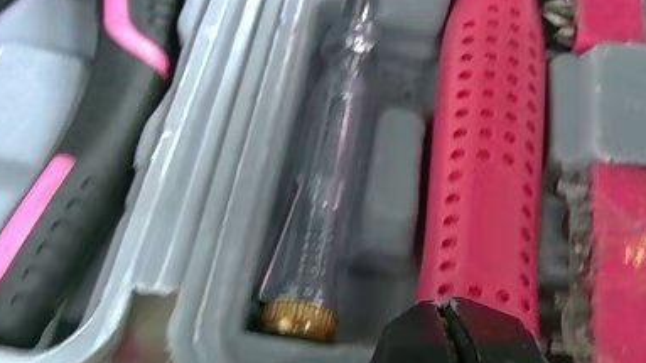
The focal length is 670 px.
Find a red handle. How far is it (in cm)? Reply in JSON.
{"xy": [483, 228], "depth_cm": 11.4}
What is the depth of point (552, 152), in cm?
12.7
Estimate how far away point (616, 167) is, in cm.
12.2
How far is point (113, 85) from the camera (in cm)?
12.2
